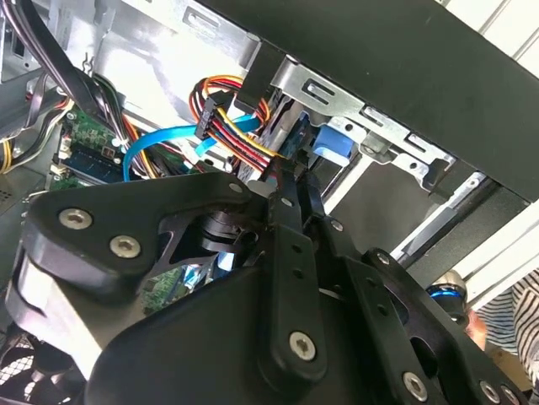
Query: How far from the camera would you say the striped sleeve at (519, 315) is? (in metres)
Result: 0.63 metres
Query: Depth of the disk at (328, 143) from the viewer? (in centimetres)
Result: 14 centimetres
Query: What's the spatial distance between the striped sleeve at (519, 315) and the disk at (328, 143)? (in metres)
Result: 0.70 metres
